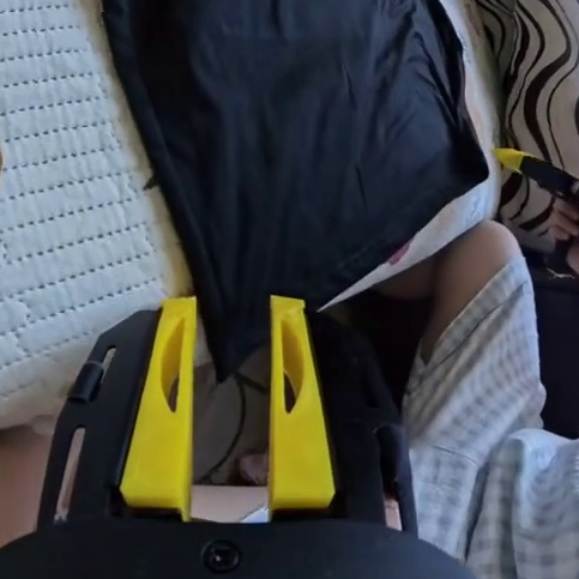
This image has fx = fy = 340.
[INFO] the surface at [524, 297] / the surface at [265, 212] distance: 46 cm
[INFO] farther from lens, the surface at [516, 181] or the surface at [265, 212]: the surface at [516, 181]
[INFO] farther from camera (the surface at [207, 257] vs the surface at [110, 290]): the surface at [207, 257]
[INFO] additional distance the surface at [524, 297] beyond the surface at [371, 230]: 16 cm
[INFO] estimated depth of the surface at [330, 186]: 26 cm
